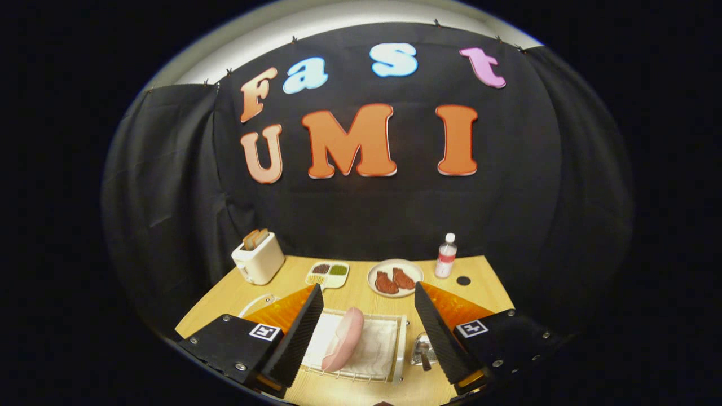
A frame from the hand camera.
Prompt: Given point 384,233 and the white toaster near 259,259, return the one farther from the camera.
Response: Comparing how far point 384,233 and the white toaster near 259,259 are from the camera, the farther is point 384,233.

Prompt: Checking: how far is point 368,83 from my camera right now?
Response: Point 368,83 appears at a camera distance of 0.53 metres.

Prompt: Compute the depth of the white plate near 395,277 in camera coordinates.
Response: Relative to the camera, the white plate near 395,277 sits at a depth of 0.58 metres.

